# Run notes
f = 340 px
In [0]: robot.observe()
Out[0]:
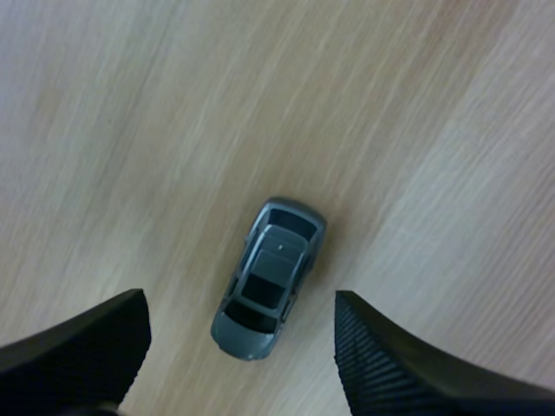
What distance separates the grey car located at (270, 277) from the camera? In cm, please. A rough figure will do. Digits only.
12

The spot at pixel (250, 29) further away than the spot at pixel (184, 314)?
No

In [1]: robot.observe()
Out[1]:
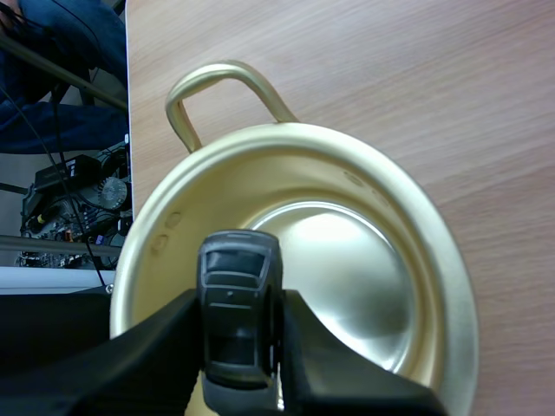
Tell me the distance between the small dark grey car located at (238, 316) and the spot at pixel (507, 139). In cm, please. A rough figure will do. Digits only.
17

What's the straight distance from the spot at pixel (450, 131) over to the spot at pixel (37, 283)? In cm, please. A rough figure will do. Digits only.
67

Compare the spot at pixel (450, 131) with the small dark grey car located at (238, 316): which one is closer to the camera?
small dark grey car located at (238, 316)

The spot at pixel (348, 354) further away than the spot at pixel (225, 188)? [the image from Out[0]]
No

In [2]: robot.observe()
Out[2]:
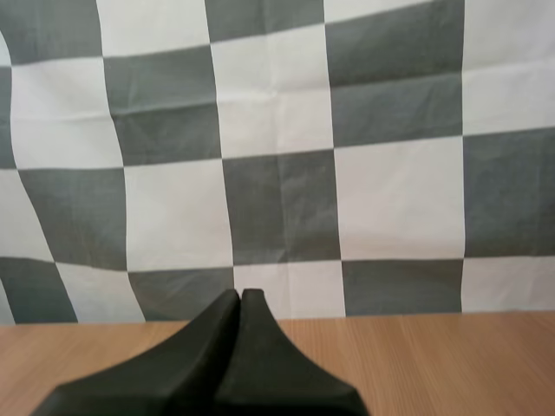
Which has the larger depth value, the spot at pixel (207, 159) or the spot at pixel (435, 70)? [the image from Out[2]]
spot at pixel (207, 159)

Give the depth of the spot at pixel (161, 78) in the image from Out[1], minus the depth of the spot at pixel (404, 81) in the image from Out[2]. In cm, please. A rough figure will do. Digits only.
-12

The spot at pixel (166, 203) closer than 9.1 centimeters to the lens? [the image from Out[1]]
No

